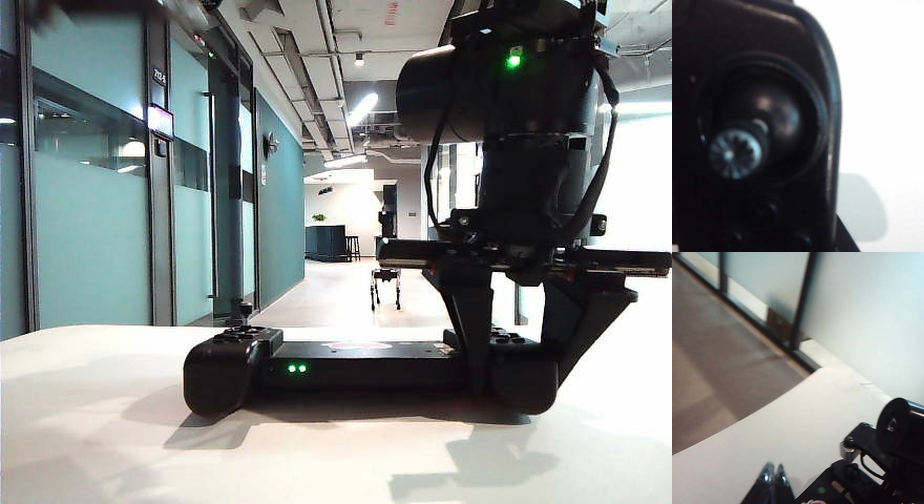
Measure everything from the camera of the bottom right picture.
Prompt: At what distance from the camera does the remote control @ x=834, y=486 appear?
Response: Maybe 37.3 cm.

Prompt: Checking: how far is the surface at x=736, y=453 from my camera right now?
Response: Maybe 41.3 cm.

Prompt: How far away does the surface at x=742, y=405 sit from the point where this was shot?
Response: I'd estimate 150.0 cm.

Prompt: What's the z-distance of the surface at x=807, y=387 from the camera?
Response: Looks like 59.0 cm.

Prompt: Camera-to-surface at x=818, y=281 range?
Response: Roughly 156.4 cm from the viewpoint.

